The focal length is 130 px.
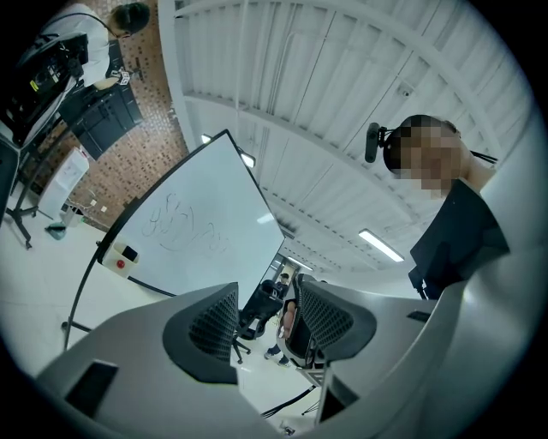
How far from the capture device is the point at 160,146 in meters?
1.813

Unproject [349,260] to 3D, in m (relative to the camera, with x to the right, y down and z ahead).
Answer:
(2.446, 1.389, 3.534)

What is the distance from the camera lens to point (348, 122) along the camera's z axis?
1.152 meters

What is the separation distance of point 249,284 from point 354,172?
174.4cm

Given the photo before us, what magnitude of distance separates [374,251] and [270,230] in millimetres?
3048

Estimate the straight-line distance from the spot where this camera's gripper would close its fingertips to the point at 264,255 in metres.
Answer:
1.113

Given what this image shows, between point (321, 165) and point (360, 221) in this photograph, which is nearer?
point (321, 165)

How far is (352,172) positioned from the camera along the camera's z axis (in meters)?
1.449

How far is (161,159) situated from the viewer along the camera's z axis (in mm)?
2005

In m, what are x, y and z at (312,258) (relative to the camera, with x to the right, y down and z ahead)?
(1.582, 1.622, 4.611)

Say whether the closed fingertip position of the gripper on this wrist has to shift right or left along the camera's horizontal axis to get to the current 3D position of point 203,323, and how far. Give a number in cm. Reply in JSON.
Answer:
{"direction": "left", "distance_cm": 5.0}

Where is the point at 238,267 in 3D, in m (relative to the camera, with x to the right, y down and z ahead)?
(-0.248, 0.393, 0.929)

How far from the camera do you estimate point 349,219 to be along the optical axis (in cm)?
235.5

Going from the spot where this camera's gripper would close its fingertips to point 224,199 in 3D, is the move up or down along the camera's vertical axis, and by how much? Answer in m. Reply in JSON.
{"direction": "up", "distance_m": 0.149}

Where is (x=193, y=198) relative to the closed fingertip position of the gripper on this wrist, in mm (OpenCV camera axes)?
(-393, -138, 471)

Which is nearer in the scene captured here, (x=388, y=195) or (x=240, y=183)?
(x=240, y=183)

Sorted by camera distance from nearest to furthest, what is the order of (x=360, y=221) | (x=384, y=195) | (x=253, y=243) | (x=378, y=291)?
(x=253, y=243) → (x=384, y=195) → (x=360, y=221) → (x=378, y=291)

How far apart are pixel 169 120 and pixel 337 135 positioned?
2.768 m

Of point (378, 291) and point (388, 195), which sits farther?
point (378, 291)

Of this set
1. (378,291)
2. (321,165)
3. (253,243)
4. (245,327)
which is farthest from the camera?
(378,291)

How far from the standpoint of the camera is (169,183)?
1.553 feet

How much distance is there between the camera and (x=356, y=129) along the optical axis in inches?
45.84

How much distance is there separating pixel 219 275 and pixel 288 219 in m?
2.895

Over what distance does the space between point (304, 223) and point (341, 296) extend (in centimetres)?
305.4

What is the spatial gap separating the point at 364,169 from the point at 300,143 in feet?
3.145

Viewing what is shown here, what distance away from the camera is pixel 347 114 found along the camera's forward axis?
42.94 inches

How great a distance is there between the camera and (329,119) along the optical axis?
1.245 meters
